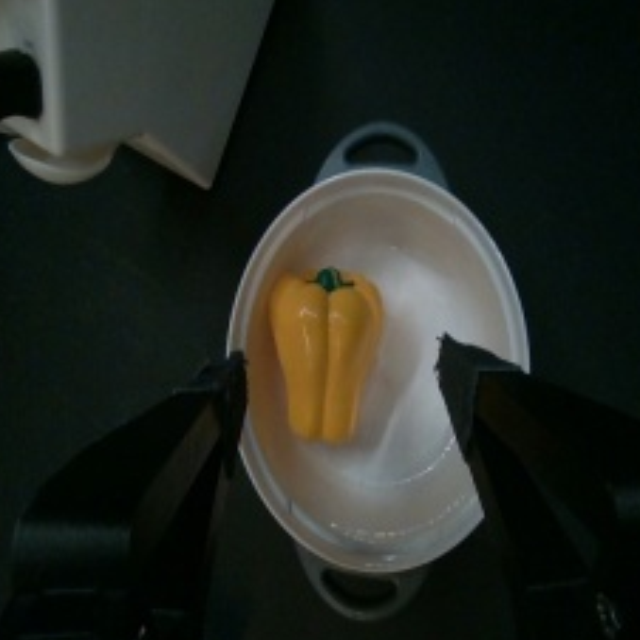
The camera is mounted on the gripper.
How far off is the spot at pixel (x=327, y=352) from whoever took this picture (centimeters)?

about 18.3 cm

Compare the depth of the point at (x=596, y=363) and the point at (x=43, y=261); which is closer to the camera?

the point at (x=596, y=363)

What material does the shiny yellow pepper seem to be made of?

Plastic

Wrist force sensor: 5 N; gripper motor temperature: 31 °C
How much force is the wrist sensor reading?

5 N

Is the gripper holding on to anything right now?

No, its jaws are open and don't seem to be gripping anything.

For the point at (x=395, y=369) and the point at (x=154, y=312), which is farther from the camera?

the point at (x=154, y=312)

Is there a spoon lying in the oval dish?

No, there isn't a spoon in the dish.

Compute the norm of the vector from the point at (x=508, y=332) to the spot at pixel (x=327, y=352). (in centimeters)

about 7.0 cm

